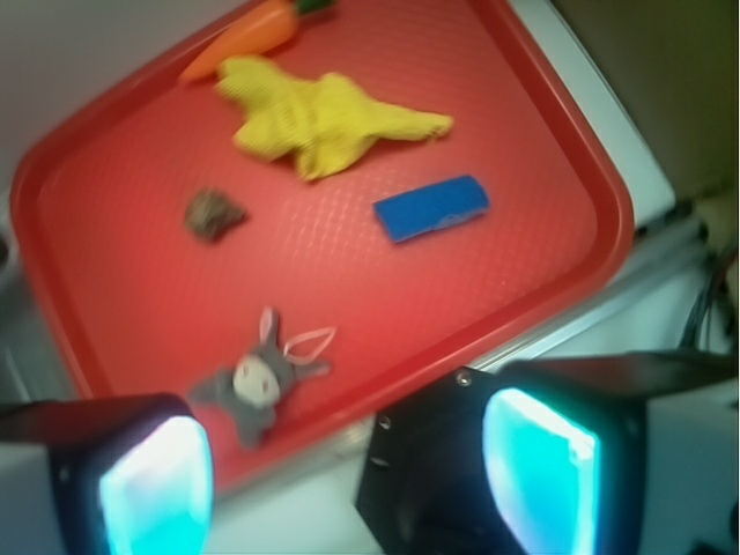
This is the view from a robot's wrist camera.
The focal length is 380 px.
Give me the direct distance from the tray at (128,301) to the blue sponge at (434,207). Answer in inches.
Roughly 9.4 in

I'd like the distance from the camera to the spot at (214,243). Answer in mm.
Roughly 283 mm

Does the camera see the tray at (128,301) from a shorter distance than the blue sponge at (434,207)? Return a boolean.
False

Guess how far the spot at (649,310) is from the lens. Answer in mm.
Roughly 259 mm

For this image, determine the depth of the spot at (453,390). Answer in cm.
Roughly 24.9 cm

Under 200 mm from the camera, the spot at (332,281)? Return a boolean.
False

